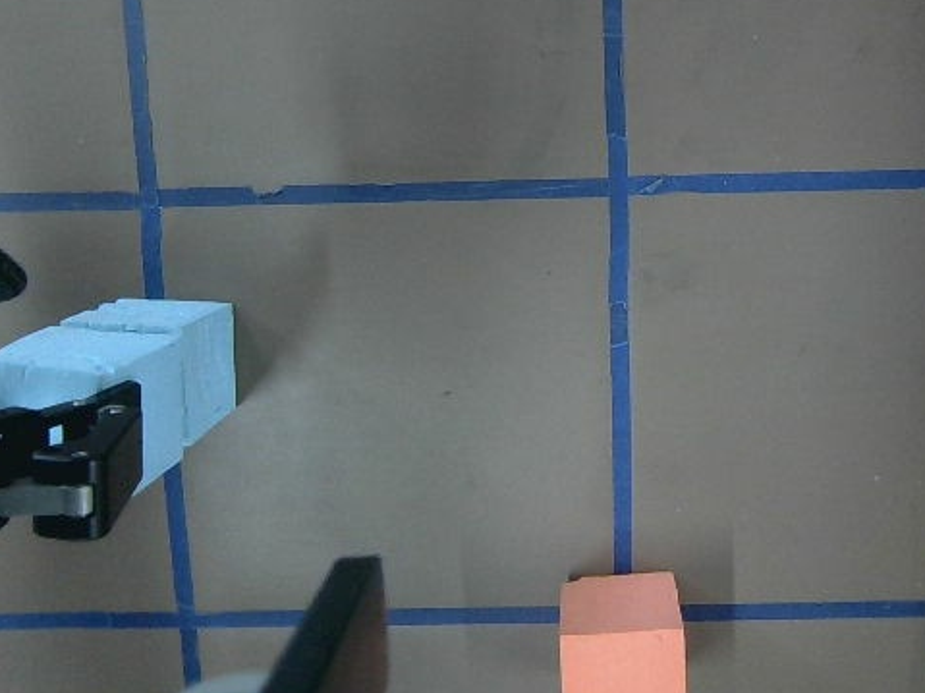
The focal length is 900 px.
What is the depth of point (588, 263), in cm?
47.1
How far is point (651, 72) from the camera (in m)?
0.456
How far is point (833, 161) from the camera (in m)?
0.461
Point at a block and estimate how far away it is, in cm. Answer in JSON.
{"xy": [622, 630], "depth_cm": 44.2}
